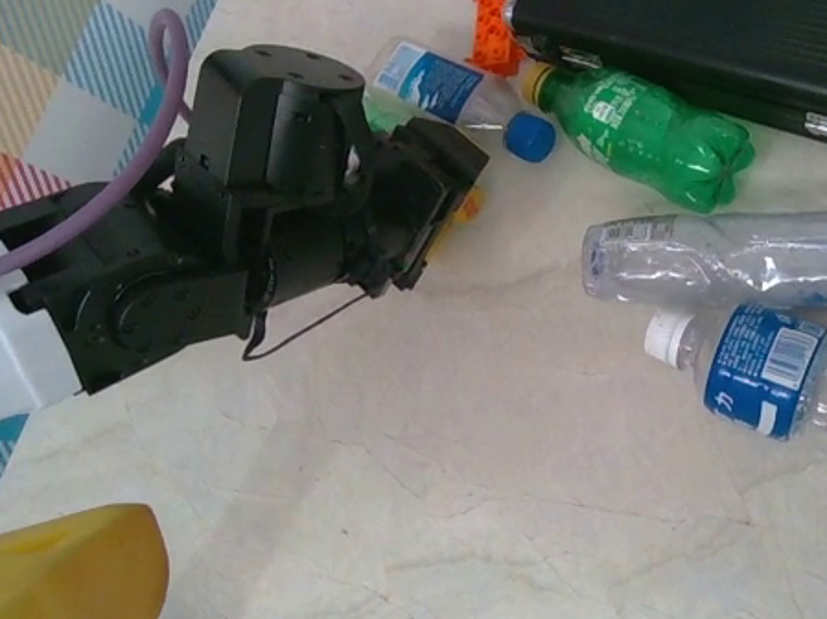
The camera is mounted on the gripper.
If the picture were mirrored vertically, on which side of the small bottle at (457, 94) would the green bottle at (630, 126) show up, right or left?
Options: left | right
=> right
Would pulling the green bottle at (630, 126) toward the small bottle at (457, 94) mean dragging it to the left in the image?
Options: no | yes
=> yes
